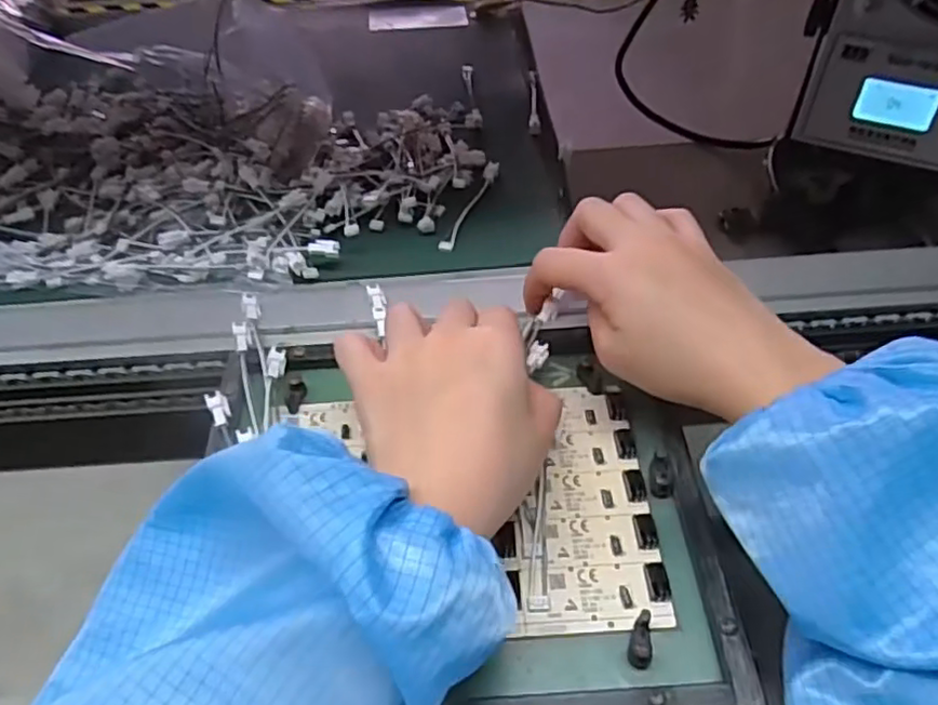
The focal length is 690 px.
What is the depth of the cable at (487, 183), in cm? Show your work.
Endpoints: (497, 161), (443, 251)
Physical size ≈ 7.3 cm
Size in the image = √((497 - 443)² + (251 - 161)²) = 105 px
Distance = focal length · physical size / size in the image = 690 · 7.3 / 105 = 48.0 cm
